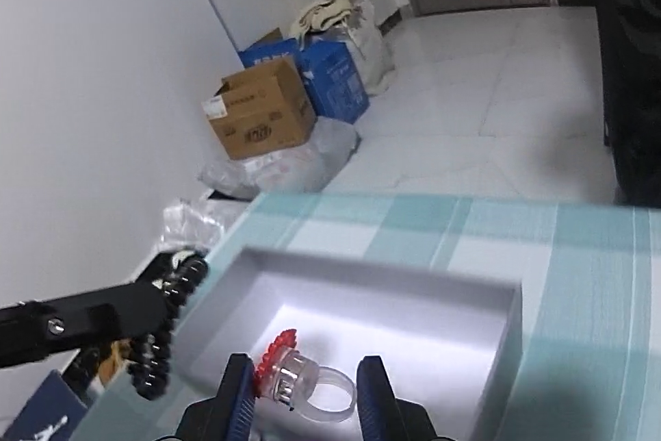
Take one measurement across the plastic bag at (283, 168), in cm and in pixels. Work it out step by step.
Actual span: about 43.7 cm
Edges: (224, 193), (358, 138)
Span in the image = sqrt((358 - 224)^2 + (193 - 138)^2) = 145 px
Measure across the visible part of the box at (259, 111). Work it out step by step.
Actual span: about 28.9 cm
Edges: (214, 130), (305, 93)
Span in the image = sqrt((305 - 214)^2 + (130 - 93)^2) = 98 px
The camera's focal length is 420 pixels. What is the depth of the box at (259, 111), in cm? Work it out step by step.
Distance = focal length * actual span / span in the image = 420 * 28.9 / 98 = 123.9 cm
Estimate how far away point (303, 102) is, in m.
1.196
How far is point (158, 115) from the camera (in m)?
1.125
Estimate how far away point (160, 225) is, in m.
1.190
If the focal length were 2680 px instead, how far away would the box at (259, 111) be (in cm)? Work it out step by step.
Distance = focal length * actual span / span in the image = 2680 * 28.9 / 98 = 790.3 cm
